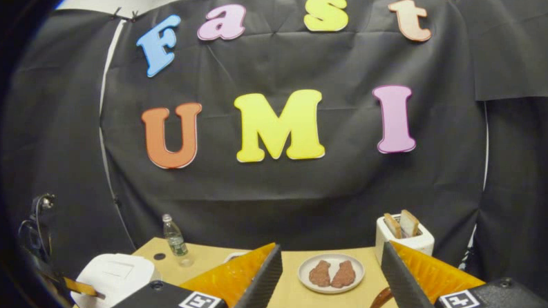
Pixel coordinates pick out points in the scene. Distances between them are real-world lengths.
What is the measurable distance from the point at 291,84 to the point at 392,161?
21.59 inches

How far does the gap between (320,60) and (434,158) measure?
689 mm

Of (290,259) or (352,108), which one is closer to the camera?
(290,259)

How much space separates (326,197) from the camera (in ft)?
2.81

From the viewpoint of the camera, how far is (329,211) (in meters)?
0.86

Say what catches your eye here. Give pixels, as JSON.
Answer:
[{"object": "cooker", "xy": [112, 277]}]

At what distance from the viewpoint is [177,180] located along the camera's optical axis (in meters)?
0.93

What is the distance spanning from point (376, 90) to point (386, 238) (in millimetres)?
648

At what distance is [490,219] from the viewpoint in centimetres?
60.1

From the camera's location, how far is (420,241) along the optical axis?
432mm

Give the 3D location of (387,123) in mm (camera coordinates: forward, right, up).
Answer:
(803, 448, 145)

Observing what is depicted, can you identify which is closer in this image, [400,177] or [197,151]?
[400,177]

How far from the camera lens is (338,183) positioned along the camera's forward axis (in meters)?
0.84

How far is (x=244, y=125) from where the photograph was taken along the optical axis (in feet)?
2.97

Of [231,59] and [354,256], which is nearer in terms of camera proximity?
[354,256]

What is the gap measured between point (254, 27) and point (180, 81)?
43.3cm

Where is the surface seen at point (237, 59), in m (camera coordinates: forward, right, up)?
(0.900, -0.183, 0.470)

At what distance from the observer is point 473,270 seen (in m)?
0.64
